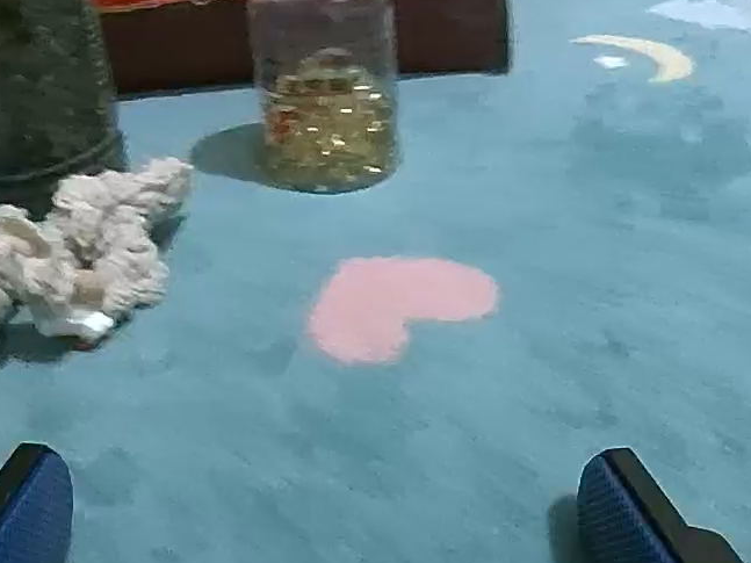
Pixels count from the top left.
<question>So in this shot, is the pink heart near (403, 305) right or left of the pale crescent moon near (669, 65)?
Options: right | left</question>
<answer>left</answer>
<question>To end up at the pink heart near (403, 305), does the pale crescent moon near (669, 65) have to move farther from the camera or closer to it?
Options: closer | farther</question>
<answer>closer</answer>
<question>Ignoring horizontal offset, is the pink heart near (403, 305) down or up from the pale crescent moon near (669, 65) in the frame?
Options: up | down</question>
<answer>down</answer>
